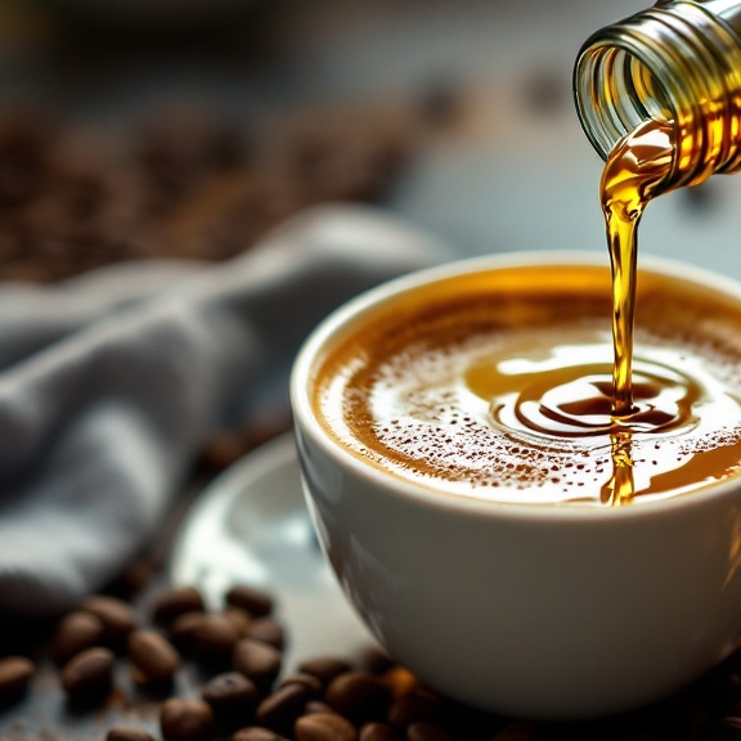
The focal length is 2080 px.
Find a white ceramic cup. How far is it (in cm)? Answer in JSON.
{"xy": [592, 565], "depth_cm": 32.9}
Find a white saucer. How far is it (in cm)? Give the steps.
Pixel: (268, 551)
Edge pixels: (218, 477), (338, 654)
Span in pixels = sqrt((338 - 218)**2 + (654 - 477)**2) = 214 px
Actual span ~ 4.3 cm
Depth = focal length * actual span / span in pixels = 2080 * 4.3 / 214 = 41.8 cm
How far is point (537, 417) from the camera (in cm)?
36.3
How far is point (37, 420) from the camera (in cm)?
43.4
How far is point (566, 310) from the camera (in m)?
0.407
